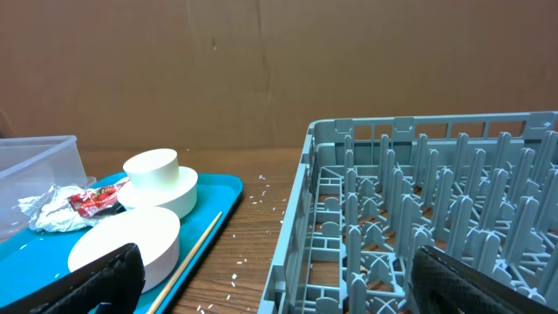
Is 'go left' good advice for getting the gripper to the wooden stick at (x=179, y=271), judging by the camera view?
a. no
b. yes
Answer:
b
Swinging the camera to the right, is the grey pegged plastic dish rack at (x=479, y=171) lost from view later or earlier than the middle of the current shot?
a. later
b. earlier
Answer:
a
